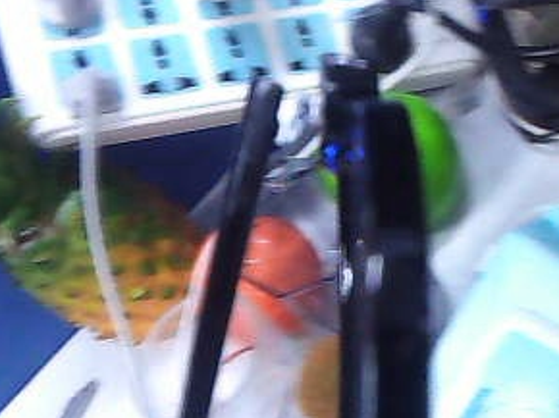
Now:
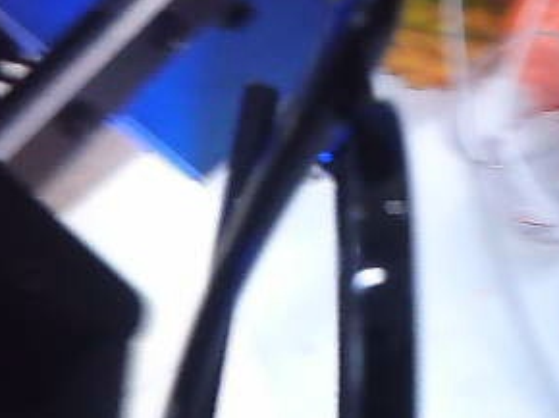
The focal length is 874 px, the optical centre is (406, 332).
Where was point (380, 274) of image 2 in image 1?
moved
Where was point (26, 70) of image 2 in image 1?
moved
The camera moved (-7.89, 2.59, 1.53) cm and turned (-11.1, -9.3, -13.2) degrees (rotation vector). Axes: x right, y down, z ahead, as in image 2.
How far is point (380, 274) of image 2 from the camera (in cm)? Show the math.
In image 1: it moved, so can't triangulate
Depth by eye ≈ 7.0 cm
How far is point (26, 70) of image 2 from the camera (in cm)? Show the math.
In image 1: it moved, so can't triangulate
Depth by eye ≈ 14.0 cm
